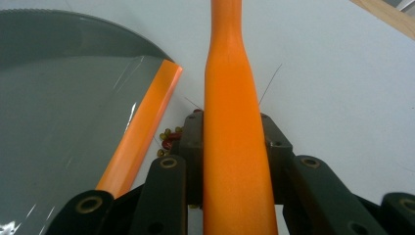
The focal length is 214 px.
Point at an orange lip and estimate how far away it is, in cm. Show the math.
Pixel: (142, 132)
Edges: (130, 123), (153, 135)
Size in the image = √((153 − 130)² + (135 − 123)²) = 26 px
Actual size ≈ 1.8 cm
Depth = focal length × actual size ÷ size in the image = 214 × 1.8 ÷ 26 = 14.8 cm
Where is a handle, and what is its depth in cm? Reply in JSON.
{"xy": [232, 147], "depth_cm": 7.7}
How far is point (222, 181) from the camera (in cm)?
7.0
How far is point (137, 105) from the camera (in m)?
0.16
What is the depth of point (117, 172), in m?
0.13
